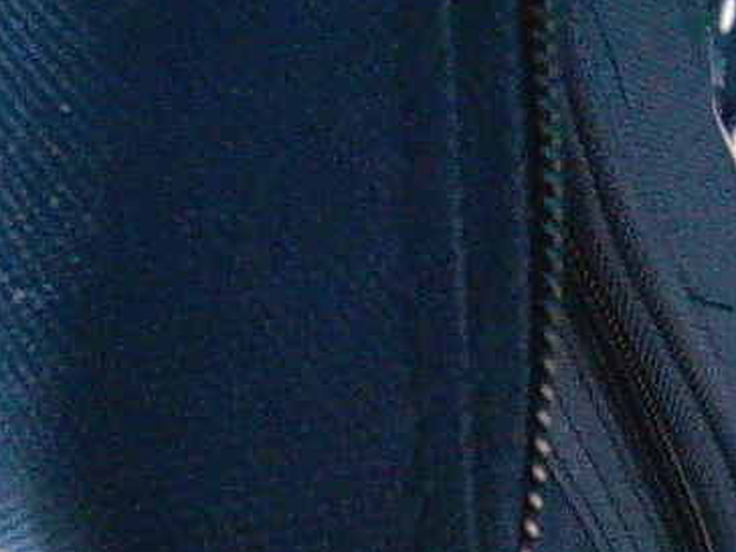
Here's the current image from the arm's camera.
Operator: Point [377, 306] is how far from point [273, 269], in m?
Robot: 0.008 m
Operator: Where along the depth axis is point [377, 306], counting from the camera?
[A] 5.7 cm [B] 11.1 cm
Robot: A
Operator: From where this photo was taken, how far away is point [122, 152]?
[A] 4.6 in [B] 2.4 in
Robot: B
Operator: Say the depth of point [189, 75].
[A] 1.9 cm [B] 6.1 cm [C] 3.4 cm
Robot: B
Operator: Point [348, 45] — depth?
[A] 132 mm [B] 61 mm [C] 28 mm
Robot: B
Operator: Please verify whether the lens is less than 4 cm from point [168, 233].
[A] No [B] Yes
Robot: A
